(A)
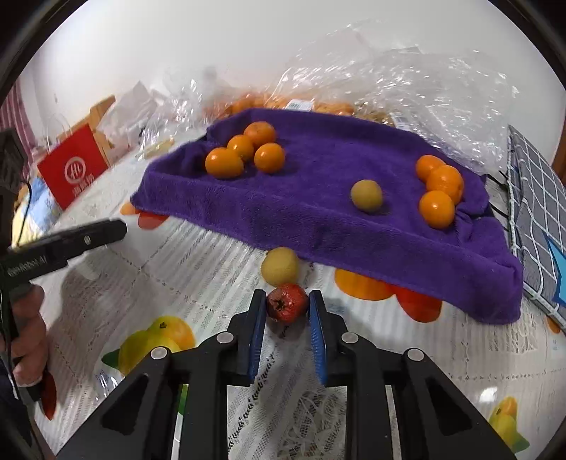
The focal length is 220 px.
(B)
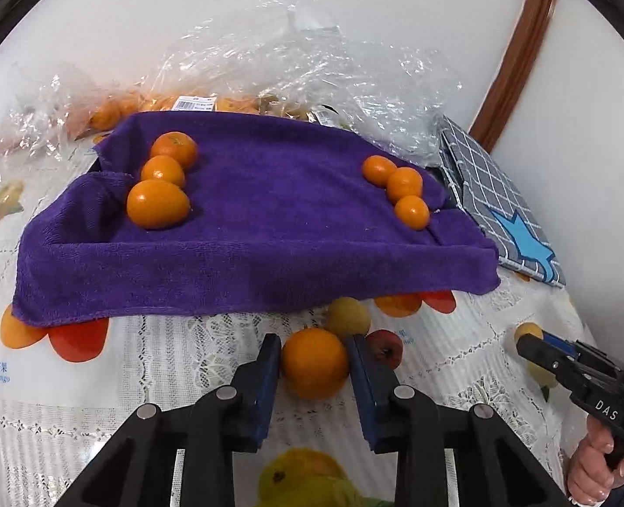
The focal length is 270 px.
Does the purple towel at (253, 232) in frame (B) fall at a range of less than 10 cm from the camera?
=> No
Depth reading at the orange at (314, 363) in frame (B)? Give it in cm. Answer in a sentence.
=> Relative to the camera, the orange at (314, 363) in frame (B) sits at a depth of 10.3 cm.
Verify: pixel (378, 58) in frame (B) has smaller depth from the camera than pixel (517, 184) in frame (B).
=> Yes
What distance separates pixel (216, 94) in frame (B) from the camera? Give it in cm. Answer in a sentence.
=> In camera coordinates, pixel (216, 94) in frame (B) has a depth of 29.3 cm.
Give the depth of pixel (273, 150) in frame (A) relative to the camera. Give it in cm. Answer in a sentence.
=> In camera coordinates, pixel (273, 150) in frame (A) has a depth of 20.4 cm.
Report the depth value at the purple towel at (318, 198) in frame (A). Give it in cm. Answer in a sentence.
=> The depth of the purple towel at (318, 198) in frame (A) is 18.9 cm.
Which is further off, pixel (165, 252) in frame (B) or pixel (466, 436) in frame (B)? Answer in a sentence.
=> Comparing how far pixel (165, 252) in frame (B) and pixel (466, 436) in frame (B) are from the camera, the farther is pixel (165, 252) in frame (B).
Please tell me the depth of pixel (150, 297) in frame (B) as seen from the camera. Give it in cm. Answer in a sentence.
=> Along the camera's viewing axis, pixel (150, 297) in frame (B) is 11.4 cm out.
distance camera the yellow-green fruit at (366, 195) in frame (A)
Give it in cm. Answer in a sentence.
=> By my estimate, the yellow-green fruit at (366, 195) in frame (A) is 16.3 cm from the camera.
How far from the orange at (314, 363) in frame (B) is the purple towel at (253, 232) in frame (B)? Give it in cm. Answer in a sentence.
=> As the crow flies, the purple towel at (253, 232) in frame (B) to the orange at (314, 363) in frame (B) is 10.5 cm.
